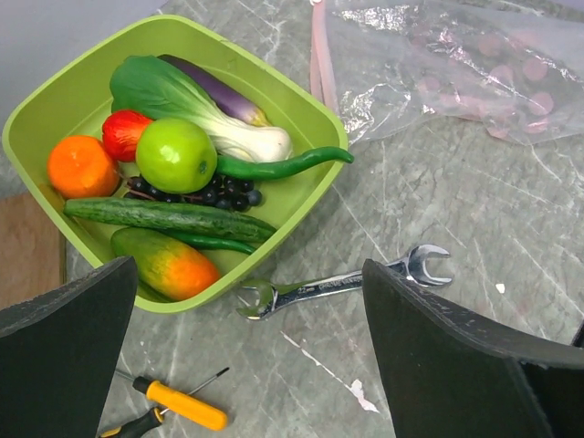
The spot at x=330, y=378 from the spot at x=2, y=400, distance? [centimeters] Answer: 33.9 cm.
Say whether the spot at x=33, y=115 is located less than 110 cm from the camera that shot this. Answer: Yes.
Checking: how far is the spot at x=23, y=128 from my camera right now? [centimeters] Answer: 44.6 cm.
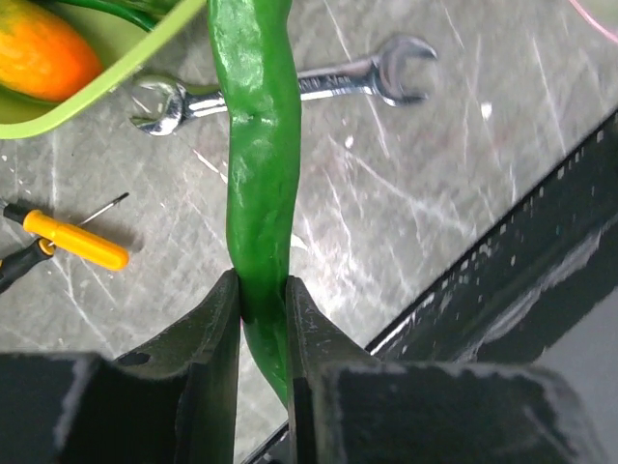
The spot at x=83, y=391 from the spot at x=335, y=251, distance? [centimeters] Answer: 31.3 cm.
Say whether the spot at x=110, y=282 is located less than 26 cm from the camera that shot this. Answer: No.
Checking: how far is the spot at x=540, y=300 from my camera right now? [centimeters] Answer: 36.5 cm.
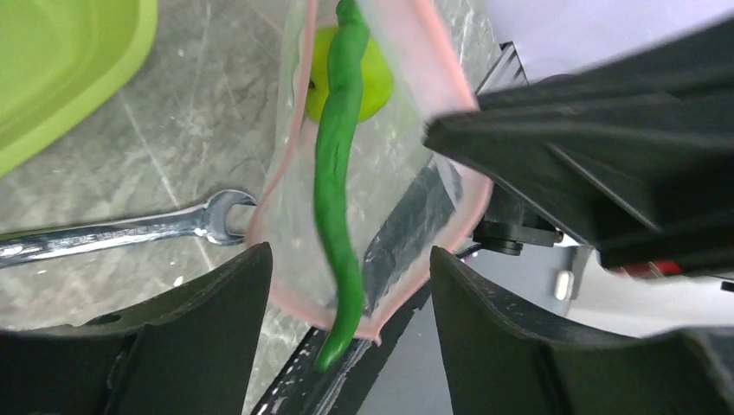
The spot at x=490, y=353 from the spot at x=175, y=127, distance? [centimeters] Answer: 27.5 cm.
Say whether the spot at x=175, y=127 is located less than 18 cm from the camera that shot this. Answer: No.
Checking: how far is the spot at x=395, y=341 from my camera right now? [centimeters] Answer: 45.2 cm.
